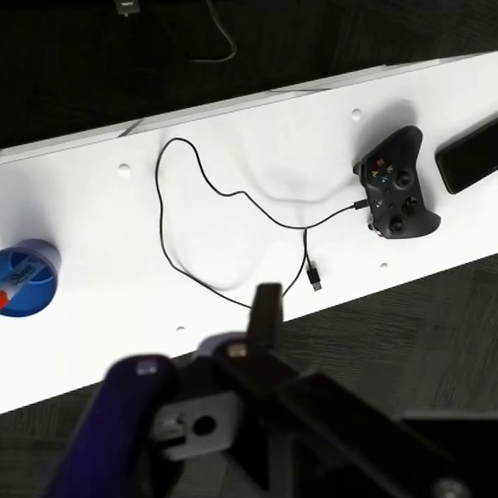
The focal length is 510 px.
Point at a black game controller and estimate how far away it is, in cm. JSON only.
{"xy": [401, 182], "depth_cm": 66.4}
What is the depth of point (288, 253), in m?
0.70
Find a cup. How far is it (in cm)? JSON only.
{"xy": [34, 298], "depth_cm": 55.5}
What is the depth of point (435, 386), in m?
1.65
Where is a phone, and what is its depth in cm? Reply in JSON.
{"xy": [481, 152], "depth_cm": 73.6}
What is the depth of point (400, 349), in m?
1.57
